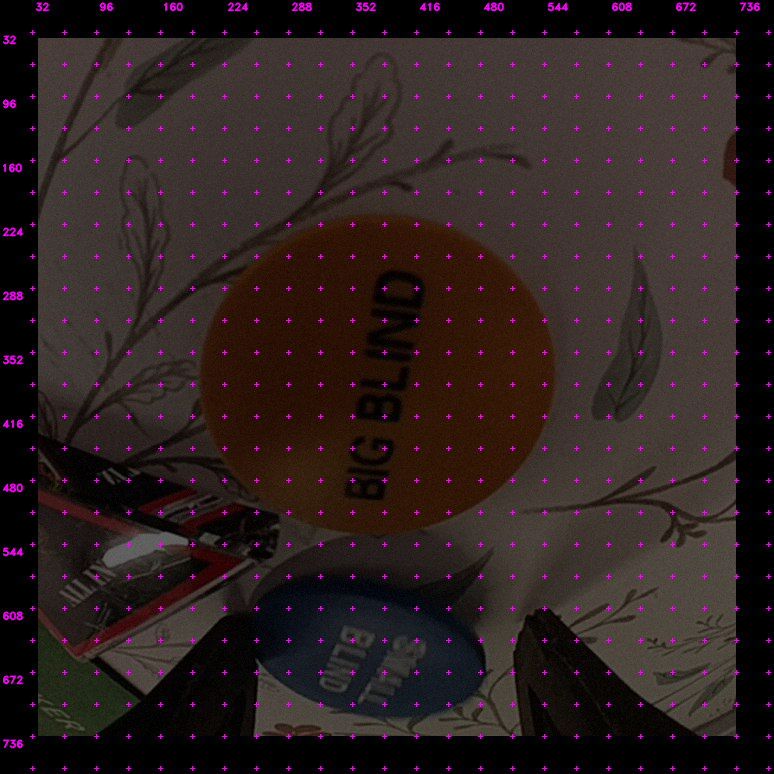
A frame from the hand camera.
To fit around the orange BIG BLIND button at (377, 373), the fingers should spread 4.7 centimetres.
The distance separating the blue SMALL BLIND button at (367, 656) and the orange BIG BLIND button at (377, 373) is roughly 6.1 centimetres.
